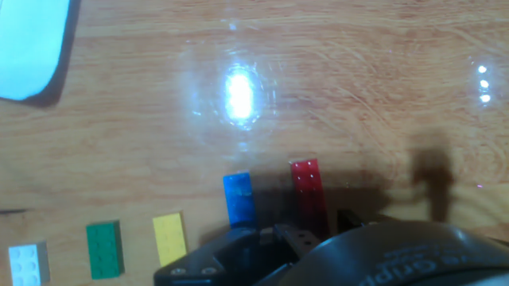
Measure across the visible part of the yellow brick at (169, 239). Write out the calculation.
Physical size: about 1.6 cm
Edge pixels: (157, 241), (183, 237)
Apparent size = sqrt((183 - 157)^2 + (241 - 237)^2) = 26 px
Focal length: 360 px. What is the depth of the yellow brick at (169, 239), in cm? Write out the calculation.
Depth = focal length * physical size / apparent size = 360 * 1.6 / 26 = 22.2 cm
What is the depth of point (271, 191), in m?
0.225
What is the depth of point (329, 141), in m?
0.226
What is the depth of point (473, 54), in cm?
22.8
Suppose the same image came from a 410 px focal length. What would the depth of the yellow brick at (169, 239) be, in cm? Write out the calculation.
Depth = focal length * physical size / apparent size = 410 * 1.6 / 26 = 25.2 cm
